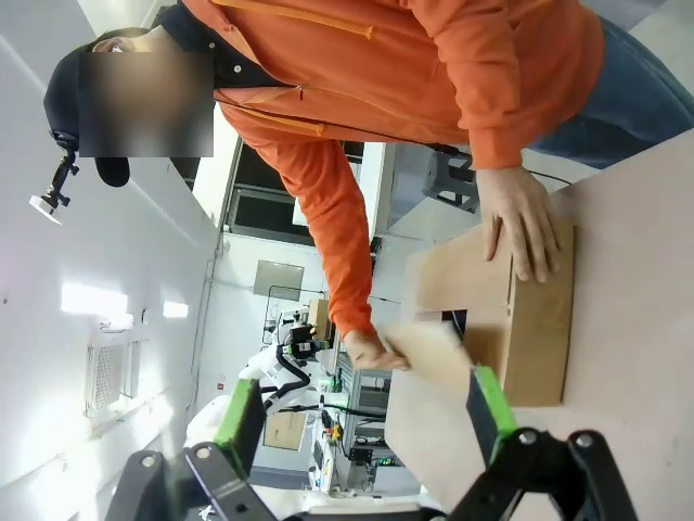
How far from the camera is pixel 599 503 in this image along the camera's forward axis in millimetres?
67

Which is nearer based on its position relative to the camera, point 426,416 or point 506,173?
point 506,173

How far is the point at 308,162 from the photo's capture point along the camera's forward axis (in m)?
0.72

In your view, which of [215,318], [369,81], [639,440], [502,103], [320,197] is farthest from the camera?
[215,318]

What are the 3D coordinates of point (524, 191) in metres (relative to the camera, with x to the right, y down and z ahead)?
(0.209, -0.093, 0.431)

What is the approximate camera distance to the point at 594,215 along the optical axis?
43.9cm

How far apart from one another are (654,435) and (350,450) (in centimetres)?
225.5

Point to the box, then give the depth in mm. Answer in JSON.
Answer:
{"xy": [537, 331], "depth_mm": 441}

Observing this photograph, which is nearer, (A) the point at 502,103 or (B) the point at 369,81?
(A) the point at 502,103

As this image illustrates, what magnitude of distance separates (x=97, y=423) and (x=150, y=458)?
319.3 cm

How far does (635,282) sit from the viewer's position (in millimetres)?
356

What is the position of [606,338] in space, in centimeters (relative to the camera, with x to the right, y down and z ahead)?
(30.5, 8.1, 39.0)

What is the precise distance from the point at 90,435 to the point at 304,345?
2.40 meters

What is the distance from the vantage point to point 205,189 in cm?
517.2

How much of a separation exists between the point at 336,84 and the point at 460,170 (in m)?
2.14

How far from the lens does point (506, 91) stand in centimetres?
38.8

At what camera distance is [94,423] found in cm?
238.8

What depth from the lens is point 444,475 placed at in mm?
723
